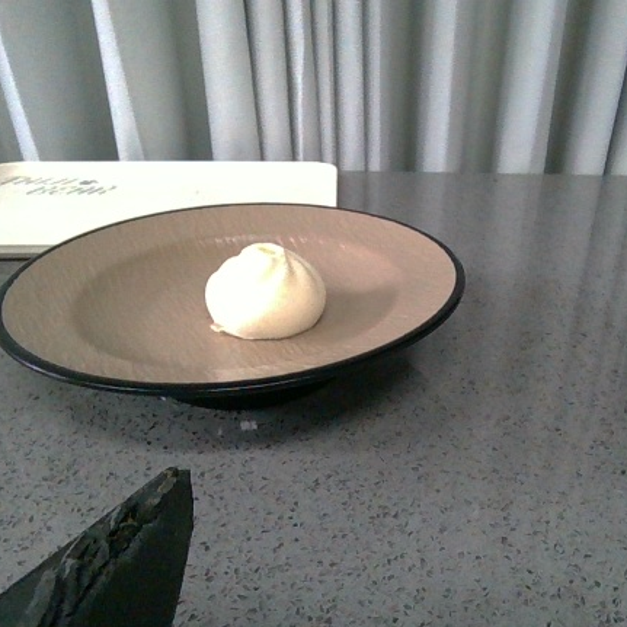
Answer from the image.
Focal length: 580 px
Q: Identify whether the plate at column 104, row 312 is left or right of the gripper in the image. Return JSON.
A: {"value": "left"}
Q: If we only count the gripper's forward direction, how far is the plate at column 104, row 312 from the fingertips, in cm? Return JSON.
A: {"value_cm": 18.4}
